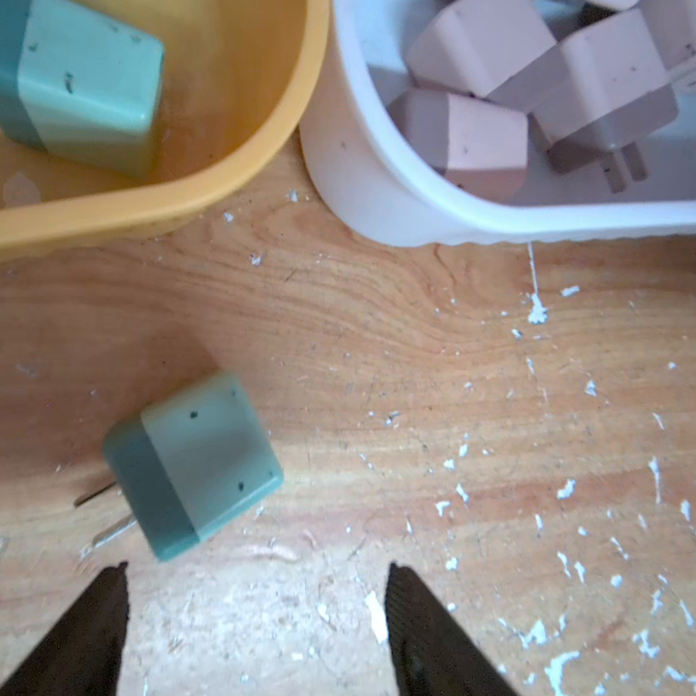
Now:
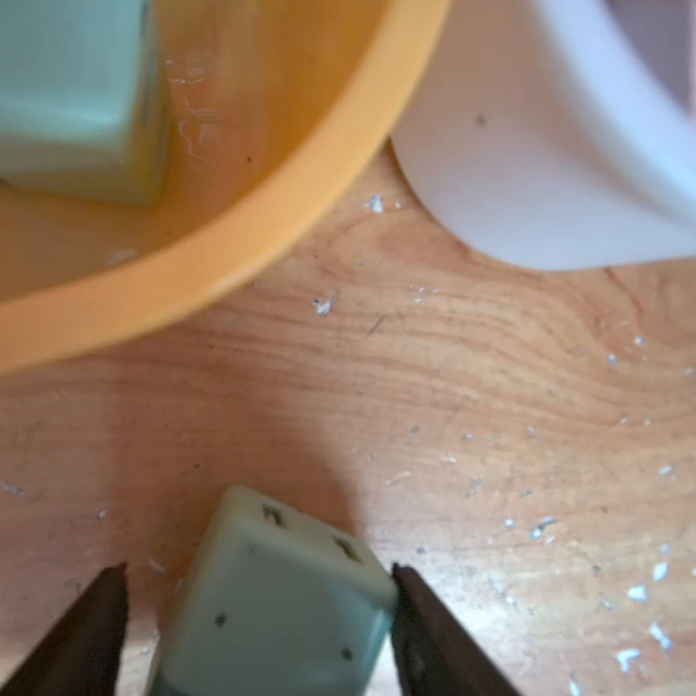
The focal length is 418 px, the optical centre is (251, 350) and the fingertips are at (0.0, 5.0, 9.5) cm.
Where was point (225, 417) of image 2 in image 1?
[186, 329]
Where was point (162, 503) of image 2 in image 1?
[137, 387]
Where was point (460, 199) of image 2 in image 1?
[342, 196]
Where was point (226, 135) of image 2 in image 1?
[196, 138]
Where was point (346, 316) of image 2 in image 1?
[271, 268]
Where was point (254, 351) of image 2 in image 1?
[208, 285]
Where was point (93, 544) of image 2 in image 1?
[85, 414]
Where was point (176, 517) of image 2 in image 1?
[147, 397]
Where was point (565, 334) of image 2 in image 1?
[409, 292]
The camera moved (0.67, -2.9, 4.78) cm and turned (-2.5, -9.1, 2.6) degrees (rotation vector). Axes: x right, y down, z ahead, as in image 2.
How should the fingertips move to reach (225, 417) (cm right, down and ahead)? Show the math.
In image 1: (186, 329)
Lens distortion: small
With the camera's turn undone = (186, 329) rotated by (2.5, 9.1, -2.6) degrees = (252, 312)
Parallax in y = 312 - 417 = -105 px
Pixels from centre = 312 - 350 = -38 px
Depth = (focal length · move down - pixels from centre · move ahead) / parallax = (418 · (-2.9) - (-38) · 4.78) / (-105) = (-1212.2 - (-181.64)) / (-105) = -1030.56 / (-105) = 9.8 cm
Right of the camera = (x - centre x) · depth / focal length = (225 - 251) · 9.8 / 418 = -0.6 cm
Down from the camera = (y - centre y) · depth / focal length = (417 - 350) · 9.8 / 418 = 1.6 cm
Offset = (right, down, depth) - fingertips = (-0.6, 1.6, 9.8) - (0.0, 5.0, 9.5) = (-0.6, -3.4, 0.3) cm
Between the fingers? no
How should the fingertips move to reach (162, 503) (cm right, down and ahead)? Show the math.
In image 1: (137, 387)
Lens distortion: small
With the camera's turn undone = (137, 387) rotated by (2.5, 9.1, -2.6) degrees = (207, 371)
Parallax in y = 371 - 503 = -132 px
Pixels from centre = 371 - 350 = 21 px
Depth = (focal length · move down - pixels from centre · move ahead) / parallax = (418 · (-2.9) - 21 · 4.78) / (-132) = (-1212.2 - 100.38) / (-132) = -1312.58 / (-132) = 9.9 cm
Right of the camera ≈ -2.1 cm
Down from the camera ≈ 3.4 cm
Offset = (right, down, depth) - fingertips = (-2.1, 3.4, 9.9) - (0.0, 5.0, 9.5) = (-2.1, -1.6, 0.4) cm
Between the fingers? maybe
